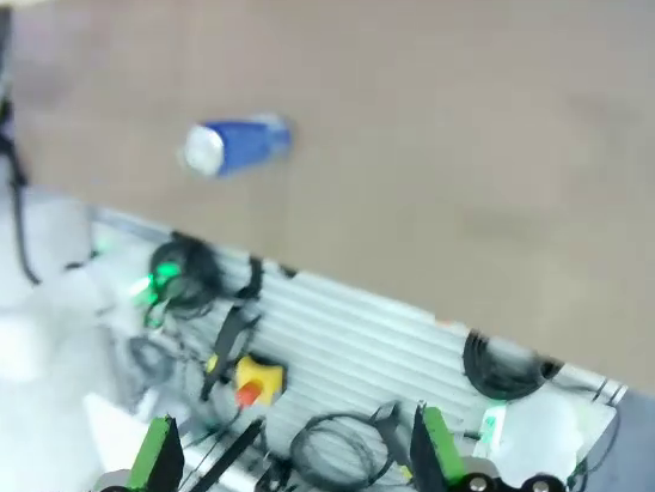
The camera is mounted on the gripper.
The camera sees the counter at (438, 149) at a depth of 396 millimetres.
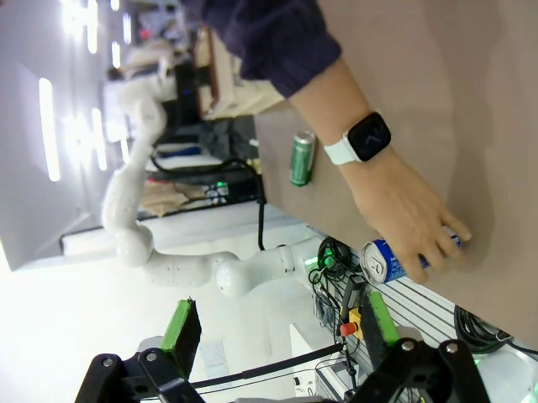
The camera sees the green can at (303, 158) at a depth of 691 millimetres.
